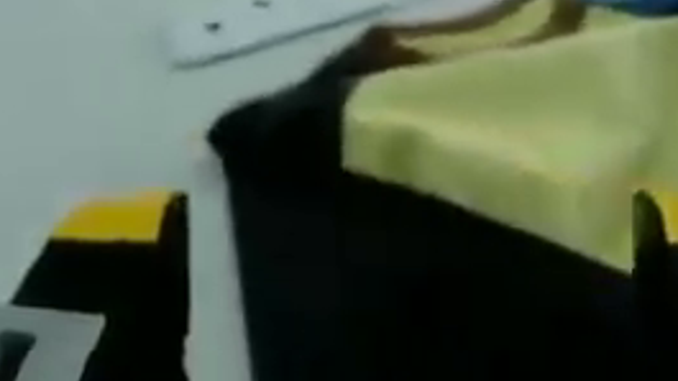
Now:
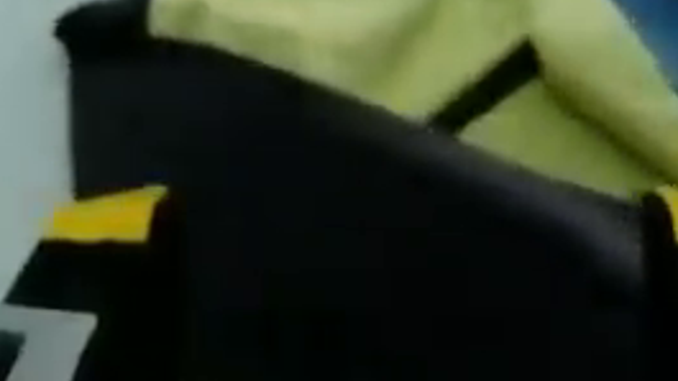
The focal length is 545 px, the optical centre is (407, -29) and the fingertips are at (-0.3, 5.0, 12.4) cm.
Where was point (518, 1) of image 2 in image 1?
out of view
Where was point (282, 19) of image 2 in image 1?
[513, 157]
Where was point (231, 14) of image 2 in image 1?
[450, 148]
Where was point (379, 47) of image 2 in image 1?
[613, 188]
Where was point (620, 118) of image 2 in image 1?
out of view
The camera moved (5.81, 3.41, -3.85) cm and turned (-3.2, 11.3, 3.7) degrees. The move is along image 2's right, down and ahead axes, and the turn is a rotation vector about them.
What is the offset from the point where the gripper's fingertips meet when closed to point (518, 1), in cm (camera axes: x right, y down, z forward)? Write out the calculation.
In image 1: out of view, so can't triangulate
Estimated depth ≈ 27.3 cm
Right of the camera = (x − centre x) × depth ÷ focal length = (518 − 407) × 27.3 ÷ 545 = 5.6 cm
Down from the camera = (y − centre y) × depth ÷ focal length = (1 − (-29)) × 27.3 ÷ 545 = 1.5 cm
From the fingertips = (right, down, depth) − fingertips = (5.6, 1.5, 27.3) − (-0.3, 5.0, 12.4) = (5.9, -3.5, 14.9) cm
Would closing now pinch that exact spot? no
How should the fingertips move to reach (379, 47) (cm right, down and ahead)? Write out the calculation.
In image 1: (613, 188)
Lens distortion: too large to triangulate
Estimated depth ≈ 23.3 cm
Right of the camera = (x − centre x) × depth ÷ focal length = (379 − 407) × 23.3 ÷ 545 = -1.2 cm
Down from the camera = (y − centre y) × depth ÷ focal length = (47 − (-29)) × 23.3 ÷ 545 = 3.2 cm
From the fingertips = (right, down, depth) − fingertips = (-1.2, 3.2, 23.3) − (-0.3, 5.0, 12.4) = (-0.9, -1.8, 10.9) cm
Would closing now pinch that exact spot? no
